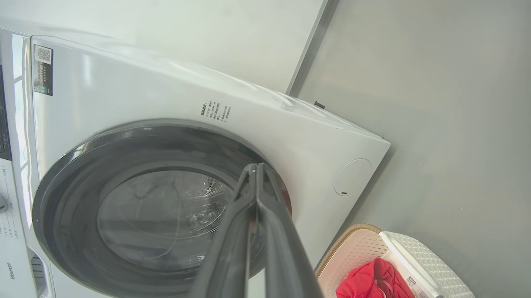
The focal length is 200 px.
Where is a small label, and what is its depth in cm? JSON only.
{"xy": [43, 53], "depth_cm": 27.0}
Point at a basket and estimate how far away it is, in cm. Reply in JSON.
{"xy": [366, 242], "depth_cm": 44.6}
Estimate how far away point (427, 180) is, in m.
0.442
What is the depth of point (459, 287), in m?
0.328
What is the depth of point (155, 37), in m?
0.758
